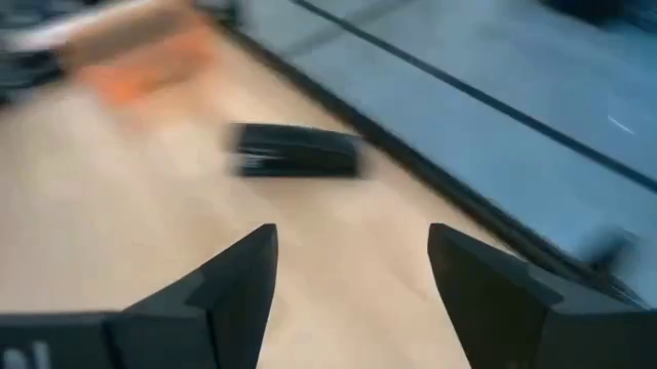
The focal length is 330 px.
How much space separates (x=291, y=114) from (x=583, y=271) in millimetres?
343

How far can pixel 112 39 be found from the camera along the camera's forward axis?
0.451 metres

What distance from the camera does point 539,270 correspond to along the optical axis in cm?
7.4

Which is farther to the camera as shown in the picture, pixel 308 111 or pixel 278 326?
pixel 308 111

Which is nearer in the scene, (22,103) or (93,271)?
(93,271)

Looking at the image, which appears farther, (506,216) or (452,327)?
(506,216)

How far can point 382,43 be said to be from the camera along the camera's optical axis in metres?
1.982

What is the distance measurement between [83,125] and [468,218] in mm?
482

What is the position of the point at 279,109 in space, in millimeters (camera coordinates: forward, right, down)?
(433, -62, -96)

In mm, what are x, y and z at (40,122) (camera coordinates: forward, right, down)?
(434, -378, -80)

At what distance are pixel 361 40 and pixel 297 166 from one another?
1840 millimetres

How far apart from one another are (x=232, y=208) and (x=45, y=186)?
223mm

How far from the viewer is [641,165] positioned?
1.397 metres

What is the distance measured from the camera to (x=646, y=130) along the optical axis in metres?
1.505

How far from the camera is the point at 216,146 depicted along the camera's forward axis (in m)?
0.402

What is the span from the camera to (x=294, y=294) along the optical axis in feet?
0.981

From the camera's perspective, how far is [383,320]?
0.284 m
